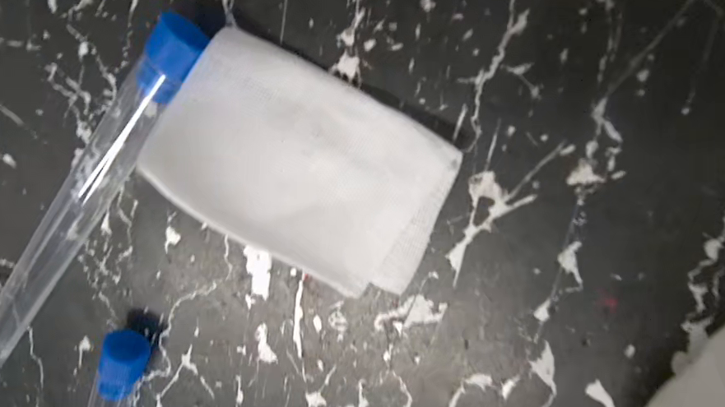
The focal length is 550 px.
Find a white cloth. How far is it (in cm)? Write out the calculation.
Position in the image: (282, 158)
Opposite edges: (174, 97), (429, 236)
Span in the image = sqrt((429 - 174)^2 + (236 - 97)^2) = 290 px
True span ≈ 8.2 cm
Depth = focal length * true span / span in the image = 550 * 8.2 / 290 = 15.6 cm
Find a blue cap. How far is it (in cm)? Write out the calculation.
Position in the image: (178, 42)
Opposite edges: (144, 92), (189, 20)
Span in the image = sqrt((189 - 144)^2 + (92 - 20)^2) = 85 px
True span ≈ 2.2 cm
Depth = focal length * true span / span in the image = 550 * 2.2 / 85 = 14.2 cm
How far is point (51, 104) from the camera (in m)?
0.177
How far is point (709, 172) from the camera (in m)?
0.142
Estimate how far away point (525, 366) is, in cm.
17.2
